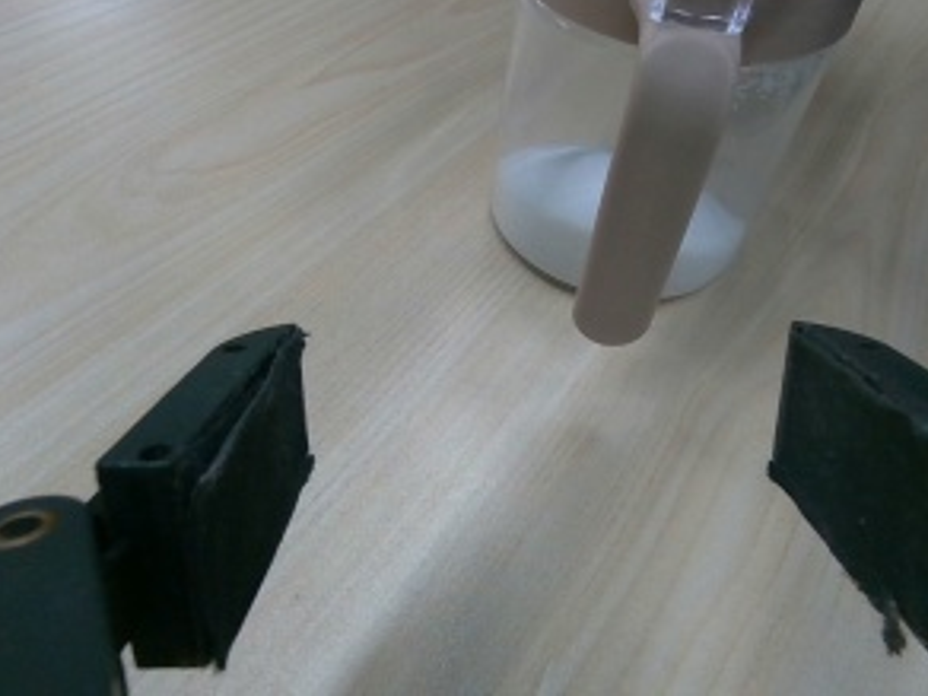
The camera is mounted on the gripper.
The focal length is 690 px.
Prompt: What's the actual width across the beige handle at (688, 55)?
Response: 0.7 in

